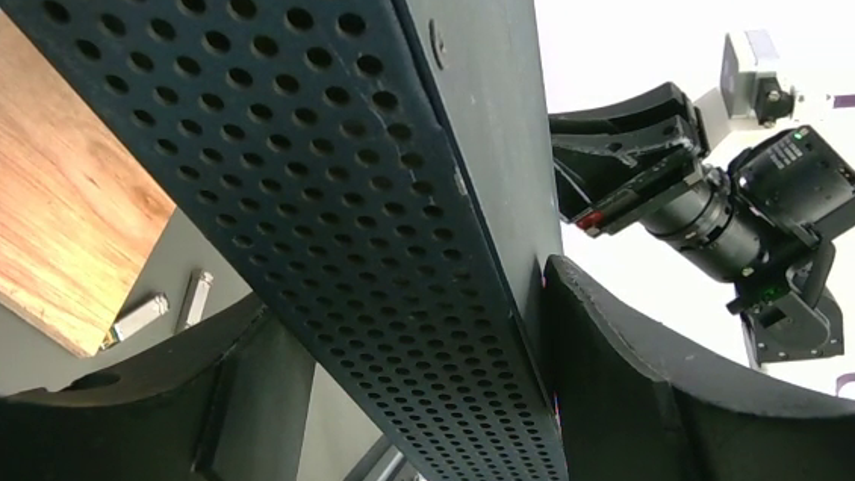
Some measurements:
[request] The switch at pixel (239, 56) sideways from the fingers: how far? (in mm)
[reply] left by 22
[request] How far back from the lens is the switch at pixel (239, 56)? (in mm)
[reply] 66
